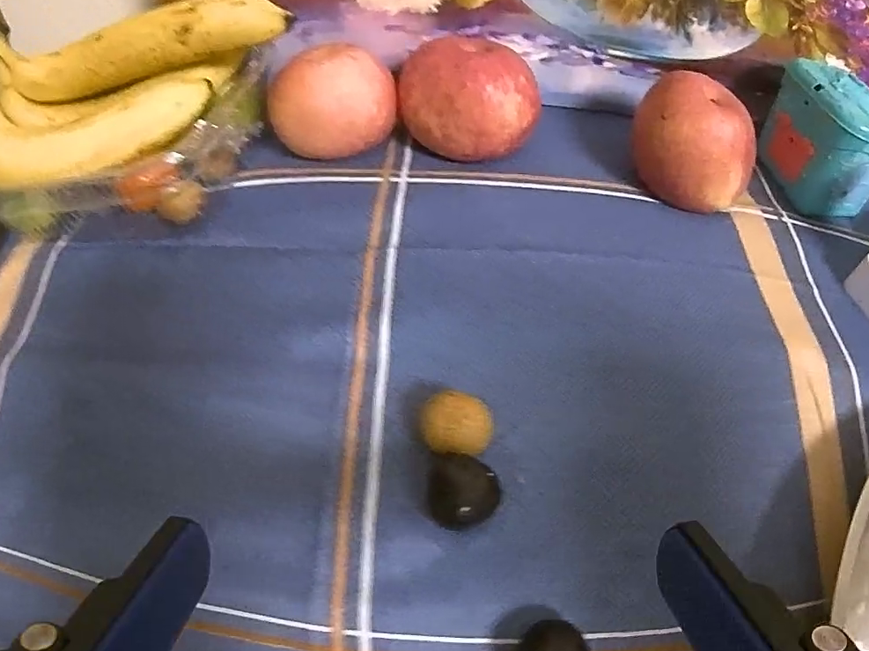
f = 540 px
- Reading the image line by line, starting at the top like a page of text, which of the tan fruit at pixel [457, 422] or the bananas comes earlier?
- the bananas
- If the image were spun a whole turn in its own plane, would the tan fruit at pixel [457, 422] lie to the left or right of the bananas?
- right
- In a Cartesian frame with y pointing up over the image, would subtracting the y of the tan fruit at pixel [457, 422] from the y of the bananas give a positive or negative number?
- positive
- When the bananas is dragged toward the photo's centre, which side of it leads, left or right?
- right
